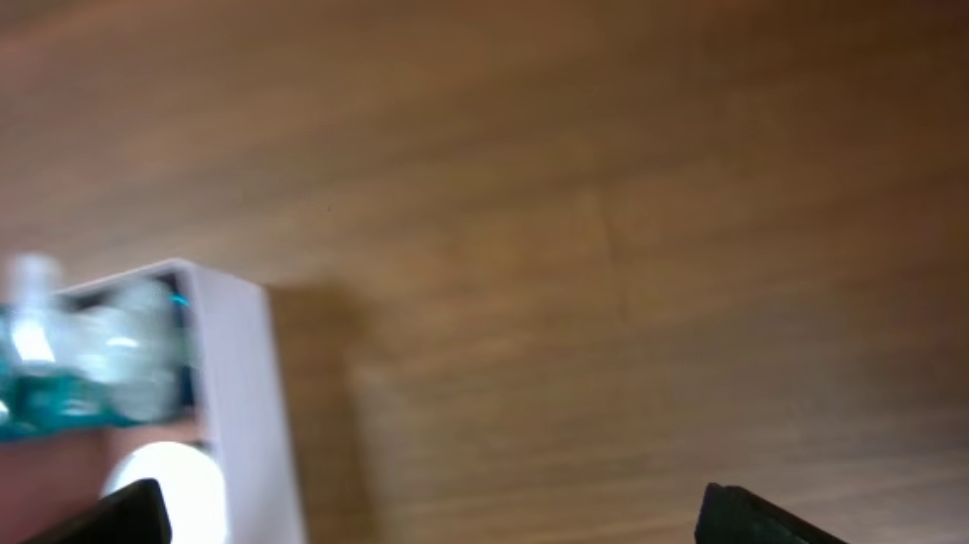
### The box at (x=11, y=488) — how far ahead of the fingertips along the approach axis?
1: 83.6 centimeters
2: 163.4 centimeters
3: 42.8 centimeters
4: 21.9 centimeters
4

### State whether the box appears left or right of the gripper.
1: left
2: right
1

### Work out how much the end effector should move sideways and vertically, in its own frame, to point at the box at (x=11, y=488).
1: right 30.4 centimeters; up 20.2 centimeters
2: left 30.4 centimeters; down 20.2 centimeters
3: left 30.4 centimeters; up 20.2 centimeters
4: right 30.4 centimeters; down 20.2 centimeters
2

